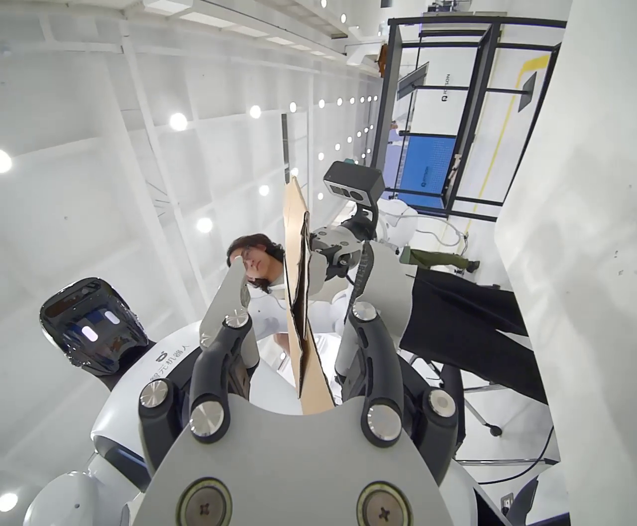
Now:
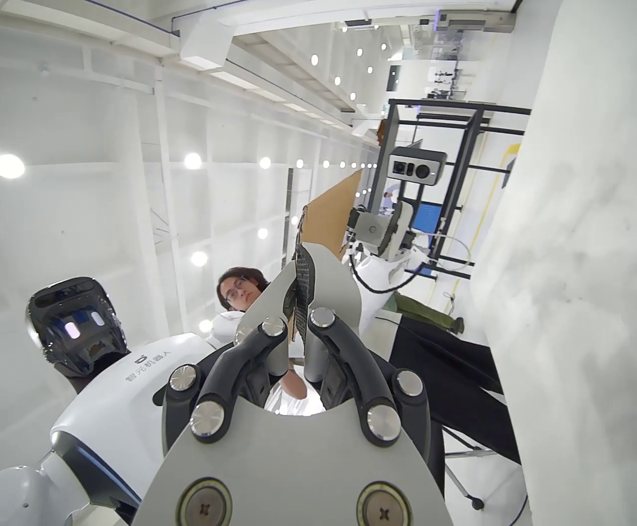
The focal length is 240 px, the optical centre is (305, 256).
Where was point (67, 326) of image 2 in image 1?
[83, 329]
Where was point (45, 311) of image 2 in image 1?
[57, 318]
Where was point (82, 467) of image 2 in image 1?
[125, 465]
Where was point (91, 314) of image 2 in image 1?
[105, 313]
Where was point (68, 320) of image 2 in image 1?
[83, 323]
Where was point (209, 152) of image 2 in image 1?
[193, 109]
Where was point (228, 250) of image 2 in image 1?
[232, 212]
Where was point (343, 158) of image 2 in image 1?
[340, 93]
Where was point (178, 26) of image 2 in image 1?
out of view
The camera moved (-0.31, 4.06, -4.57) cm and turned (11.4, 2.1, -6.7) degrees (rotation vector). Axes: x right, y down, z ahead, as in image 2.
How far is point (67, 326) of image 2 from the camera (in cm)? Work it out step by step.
Same point in image 1: (83, 329)
Lens distortion: too large to triangulate
Depth by eye ~ 47.7 cm
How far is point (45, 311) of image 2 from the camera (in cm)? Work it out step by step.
Same point in image 1: (57, 318)
Lens distortion: too large to triangulate
Depth by eye ~ 46.4 cm
